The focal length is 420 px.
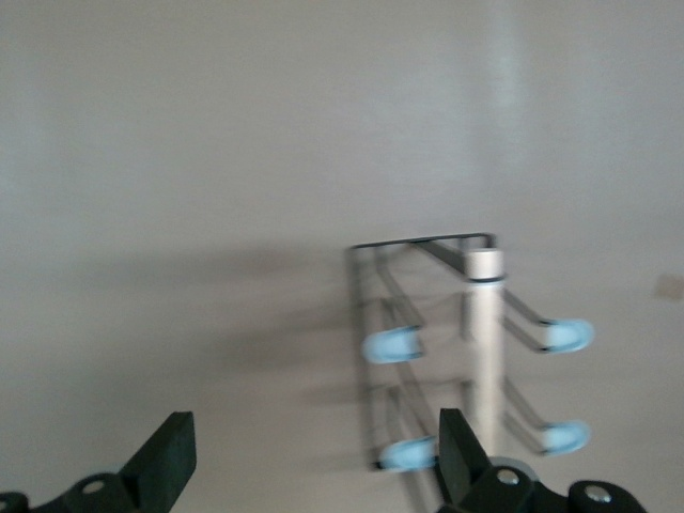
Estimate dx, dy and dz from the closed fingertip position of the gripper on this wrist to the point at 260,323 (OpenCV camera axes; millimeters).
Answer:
(-71, -3, 233)

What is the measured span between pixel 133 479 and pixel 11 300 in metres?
0.38

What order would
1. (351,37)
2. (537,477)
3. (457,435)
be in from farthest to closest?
(537,477)
(351,37)
(457,435)

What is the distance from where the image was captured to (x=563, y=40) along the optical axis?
0.36 meters

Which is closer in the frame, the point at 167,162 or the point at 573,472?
the point at 167,162

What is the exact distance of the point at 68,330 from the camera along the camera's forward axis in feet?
1.30

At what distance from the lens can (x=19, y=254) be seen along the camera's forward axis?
1.255 feet

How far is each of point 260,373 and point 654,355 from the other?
0.39m

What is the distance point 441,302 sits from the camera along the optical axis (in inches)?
15.58

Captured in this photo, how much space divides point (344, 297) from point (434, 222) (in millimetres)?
109

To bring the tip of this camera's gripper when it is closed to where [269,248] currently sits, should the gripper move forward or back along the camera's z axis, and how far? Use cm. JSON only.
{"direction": "forward", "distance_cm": 22.1}

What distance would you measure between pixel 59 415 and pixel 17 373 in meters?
0.06

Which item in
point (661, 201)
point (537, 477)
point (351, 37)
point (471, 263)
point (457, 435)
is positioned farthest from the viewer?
point (537, 477)

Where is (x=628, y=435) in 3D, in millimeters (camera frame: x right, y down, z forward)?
(291, 179, 421)

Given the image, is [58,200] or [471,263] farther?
[58,200]

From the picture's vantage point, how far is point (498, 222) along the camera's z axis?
0.39 m

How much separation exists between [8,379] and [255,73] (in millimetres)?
379

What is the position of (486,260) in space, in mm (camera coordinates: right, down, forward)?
(63, 0, 185)

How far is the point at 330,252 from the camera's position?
38.7cm

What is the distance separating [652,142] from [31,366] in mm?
624

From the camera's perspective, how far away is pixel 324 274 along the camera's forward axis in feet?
1.28

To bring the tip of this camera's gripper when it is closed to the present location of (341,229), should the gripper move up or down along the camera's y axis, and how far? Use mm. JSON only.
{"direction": "up", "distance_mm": 92}

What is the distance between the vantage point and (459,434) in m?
0.13

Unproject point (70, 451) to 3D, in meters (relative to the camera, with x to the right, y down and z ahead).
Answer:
(-0.278, 0.193, 0.415)

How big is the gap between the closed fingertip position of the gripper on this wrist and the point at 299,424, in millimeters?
272

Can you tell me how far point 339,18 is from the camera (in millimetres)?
355
